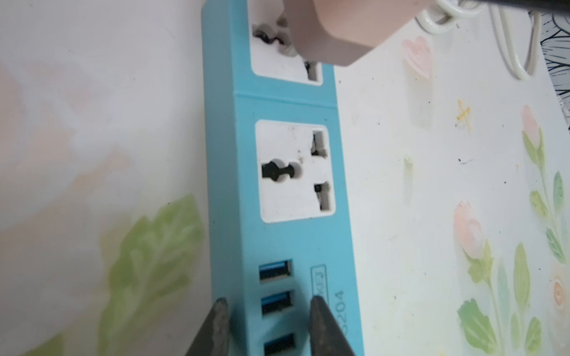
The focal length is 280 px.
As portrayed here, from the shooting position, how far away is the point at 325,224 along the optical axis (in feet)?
0.357

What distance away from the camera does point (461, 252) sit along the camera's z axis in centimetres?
21.6

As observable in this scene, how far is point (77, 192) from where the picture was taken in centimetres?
9.3

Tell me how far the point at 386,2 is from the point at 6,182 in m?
0.120

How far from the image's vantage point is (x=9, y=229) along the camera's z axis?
0.274 ft

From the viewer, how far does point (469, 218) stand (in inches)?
8.99

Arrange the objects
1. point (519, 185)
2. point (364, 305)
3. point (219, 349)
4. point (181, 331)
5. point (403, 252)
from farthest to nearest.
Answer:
point (519, 185), point (403, 252), point (364, 305), point (181, 331), point (219, 349)

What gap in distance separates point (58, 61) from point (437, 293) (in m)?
0.233

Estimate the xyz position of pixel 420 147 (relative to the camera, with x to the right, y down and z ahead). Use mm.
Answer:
(96, -21, 204)

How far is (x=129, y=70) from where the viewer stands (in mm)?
105

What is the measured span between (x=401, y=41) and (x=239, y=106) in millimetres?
167

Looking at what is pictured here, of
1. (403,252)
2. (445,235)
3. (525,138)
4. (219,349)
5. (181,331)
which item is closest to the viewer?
(219,349)

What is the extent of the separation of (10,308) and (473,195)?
28.1 cm

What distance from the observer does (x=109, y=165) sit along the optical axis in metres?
0.099

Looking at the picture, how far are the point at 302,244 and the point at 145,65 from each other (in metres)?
0.090

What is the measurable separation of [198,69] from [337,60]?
6.5cm

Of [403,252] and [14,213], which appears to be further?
[403,252]

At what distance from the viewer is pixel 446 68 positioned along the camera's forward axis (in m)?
0.238

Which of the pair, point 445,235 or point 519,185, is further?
point 519,185

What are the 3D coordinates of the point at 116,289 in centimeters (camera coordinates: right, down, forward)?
(-5.8, 3.6, 9.7)

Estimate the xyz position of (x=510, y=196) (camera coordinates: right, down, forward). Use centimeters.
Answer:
(20.8, 1.5, 27.3)

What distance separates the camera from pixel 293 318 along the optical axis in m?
0.097

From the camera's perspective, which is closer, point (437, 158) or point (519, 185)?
point (437, 158)
